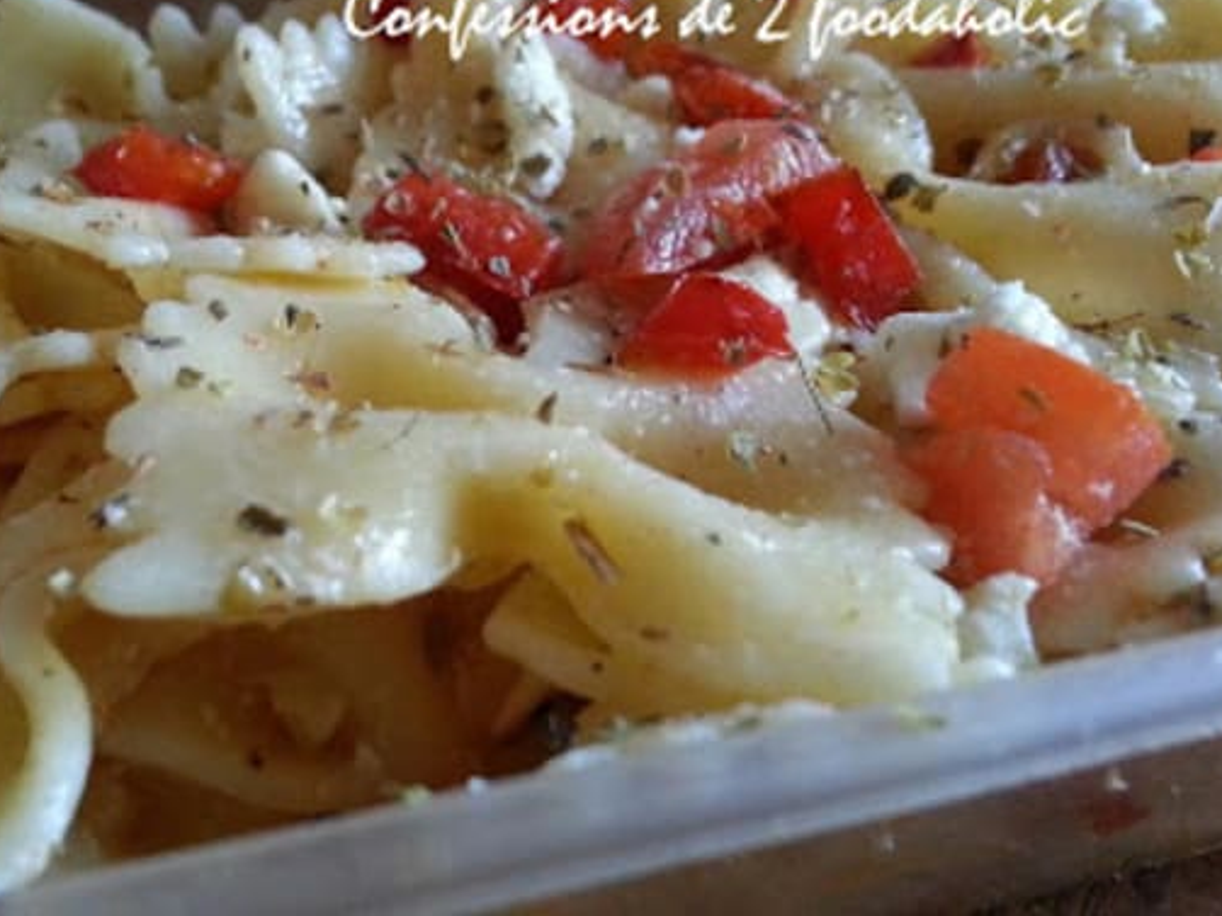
- the diced tomato at <703, 200> range from camera: 9.3 inches.
- direct distance the diced tomato at <703, 200>–the red tomato chunk at <1028, 455>: 1.6 inches.
- direct distance the spot at pixel <645, 224>–the spot at pixel <739, 331>: 0.8 inches.
- point-to-point distance the spot at pixel <176, 482>–the spot at pixel <615, 589>: 1.2 inches.
